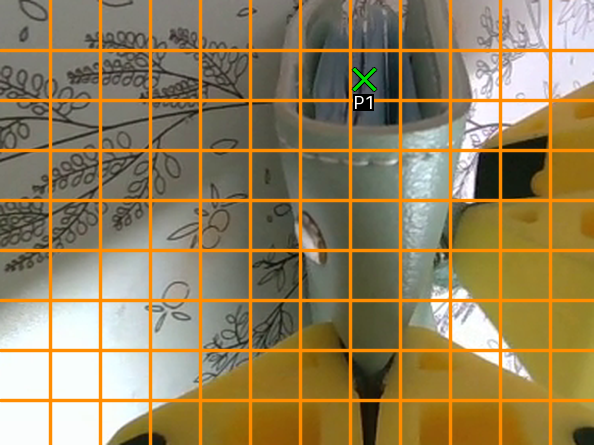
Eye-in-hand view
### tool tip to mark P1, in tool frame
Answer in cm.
0.0 centimeters left, 3.2 centimeters up, 3.6 centimeters forward

